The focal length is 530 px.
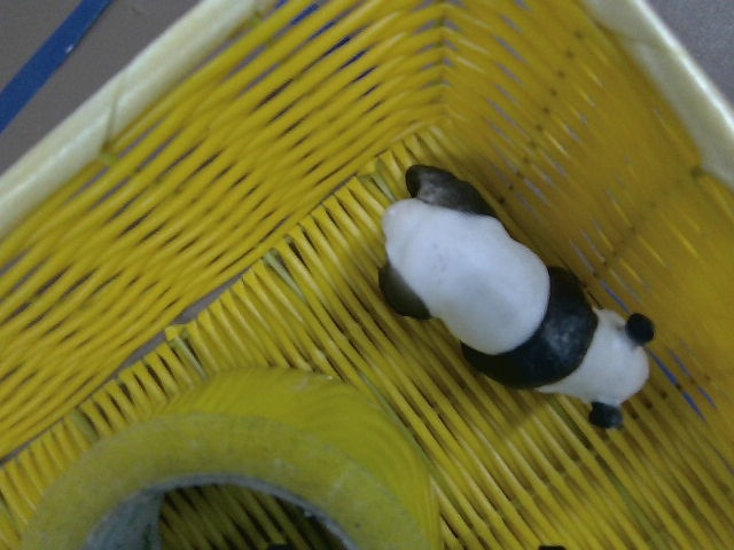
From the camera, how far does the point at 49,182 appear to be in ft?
0.383

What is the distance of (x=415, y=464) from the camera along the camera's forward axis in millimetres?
164

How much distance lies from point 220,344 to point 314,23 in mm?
105

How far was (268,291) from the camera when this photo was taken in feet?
0.574

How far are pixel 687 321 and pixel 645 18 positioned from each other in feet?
0.255

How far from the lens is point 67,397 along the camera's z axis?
0.175m

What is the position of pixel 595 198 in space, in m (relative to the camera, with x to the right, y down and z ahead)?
(0.061, -0.020, 0.141)

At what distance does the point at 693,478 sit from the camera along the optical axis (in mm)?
166

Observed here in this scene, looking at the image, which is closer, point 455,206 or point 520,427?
point 455,206

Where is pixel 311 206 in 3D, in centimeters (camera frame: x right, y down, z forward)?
(-1.8, -2.1, 17.1)

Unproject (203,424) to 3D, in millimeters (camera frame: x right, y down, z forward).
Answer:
(-39, 36, 127)

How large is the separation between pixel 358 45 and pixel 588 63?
0.179 feet

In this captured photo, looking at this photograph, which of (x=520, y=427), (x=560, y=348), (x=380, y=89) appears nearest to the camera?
(x=560, y=348)

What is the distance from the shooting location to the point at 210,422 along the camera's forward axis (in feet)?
0.417

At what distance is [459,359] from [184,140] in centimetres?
10.5

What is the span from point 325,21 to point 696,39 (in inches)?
4.90

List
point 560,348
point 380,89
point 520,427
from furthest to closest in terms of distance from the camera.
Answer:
point 520,427 → point 380,89 → point 560,348

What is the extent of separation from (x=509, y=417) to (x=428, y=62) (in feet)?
0.367

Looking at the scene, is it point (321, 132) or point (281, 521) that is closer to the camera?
point (321, 132)

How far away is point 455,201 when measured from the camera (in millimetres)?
137

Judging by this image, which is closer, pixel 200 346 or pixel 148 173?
pixel 148 173

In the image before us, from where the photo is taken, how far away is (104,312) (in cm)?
15.4

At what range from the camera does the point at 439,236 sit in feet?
0.427
